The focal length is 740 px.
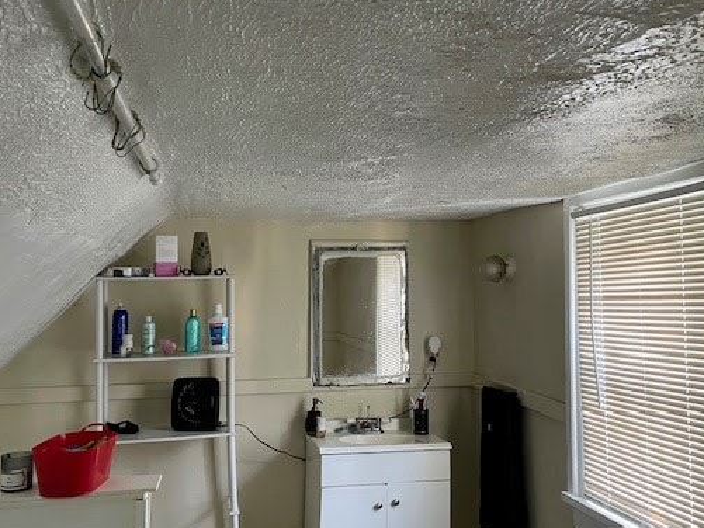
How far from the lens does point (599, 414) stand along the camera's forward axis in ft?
9.42

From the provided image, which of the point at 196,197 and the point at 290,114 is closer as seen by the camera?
the point at 290,114

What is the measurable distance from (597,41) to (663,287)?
160 centimetres

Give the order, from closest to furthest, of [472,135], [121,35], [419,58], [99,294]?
[121,35]
[419,58]
[472,135]
[99,294]

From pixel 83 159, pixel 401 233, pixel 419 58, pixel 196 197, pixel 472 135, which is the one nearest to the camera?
pixel 419 58

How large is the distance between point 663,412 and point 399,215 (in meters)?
1.71

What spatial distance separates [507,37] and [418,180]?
55.6 inches

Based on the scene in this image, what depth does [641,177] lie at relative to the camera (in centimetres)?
254

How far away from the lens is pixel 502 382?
377 centimetres

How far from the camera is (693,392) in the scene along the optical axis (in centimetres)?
234

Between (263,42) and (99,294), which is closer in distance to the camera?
(263,42)

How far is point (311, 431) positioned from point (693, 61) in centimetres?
304

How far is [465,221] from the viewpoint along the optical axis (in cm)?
421

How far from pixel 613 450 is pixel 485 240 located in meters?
1.51

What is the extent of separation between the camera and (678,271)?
241 centimetres

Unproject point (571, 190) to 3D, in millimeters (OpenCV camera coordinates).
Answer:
(852, -287, 2856)

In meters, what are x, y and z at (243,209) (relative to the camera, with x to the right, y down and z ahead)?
(-0.49, -0.25, 3.35)

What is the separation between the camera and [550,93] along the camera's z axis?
1390mm

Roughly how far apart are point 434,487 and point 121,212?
2196 mm

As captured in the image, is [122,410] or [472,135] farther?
[122,410]

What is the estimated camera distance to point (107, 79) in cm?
107

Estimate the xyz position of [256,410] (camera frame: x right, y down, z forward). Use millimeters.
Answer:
(-502, 771, 3911)

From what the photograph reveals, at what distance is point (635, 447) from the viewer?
2.64 m
